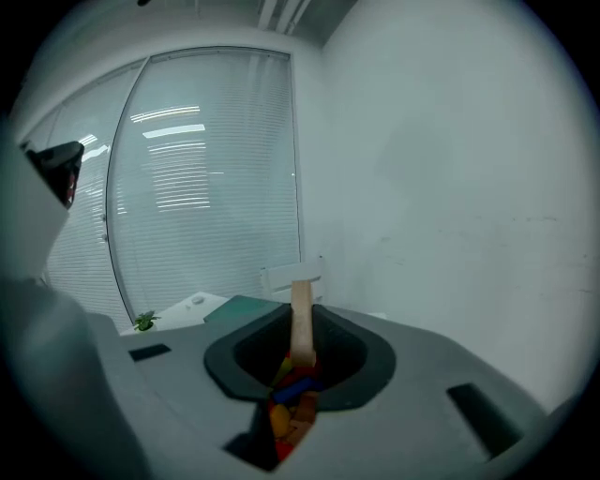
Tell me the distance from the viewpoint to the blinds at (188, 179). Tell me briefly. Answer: Close to 550 mm.
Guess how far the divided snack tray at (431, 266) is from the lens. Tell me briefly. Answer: I don't see the divided snack tray anywhere in the frame.
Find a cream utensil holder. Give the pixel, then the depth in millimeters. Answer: I don't see a cream utensil holder.
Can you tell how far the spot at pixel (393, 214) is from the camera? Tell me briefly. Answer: About 541 mm from the camera.
